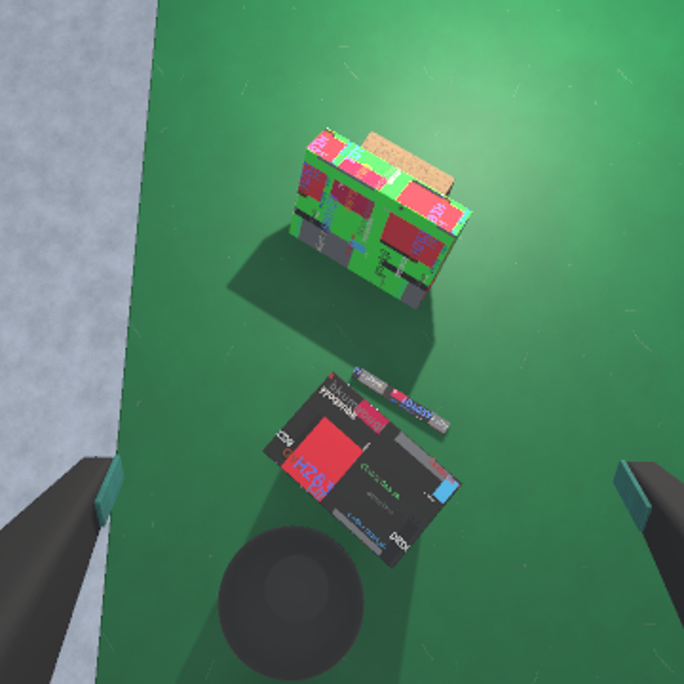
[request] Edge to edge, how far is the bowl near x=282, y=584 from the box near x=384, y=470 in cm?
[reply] 2.3
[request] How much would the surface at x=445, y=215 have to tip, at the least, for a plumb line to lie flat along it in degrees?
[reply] 67
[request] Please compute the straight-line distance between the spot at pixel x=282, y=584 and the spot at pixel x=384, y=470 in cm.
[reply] 24.0
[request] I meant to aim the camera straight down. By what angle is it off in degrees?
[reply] 11
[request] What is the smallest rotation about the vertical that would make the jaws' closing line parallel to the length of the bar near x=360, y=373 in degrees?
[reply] 32
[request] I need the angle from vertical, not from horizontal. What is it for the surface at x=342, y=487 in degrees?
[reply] 90
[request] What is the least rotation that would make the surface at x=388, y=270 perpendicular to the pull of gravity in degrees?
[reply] 66
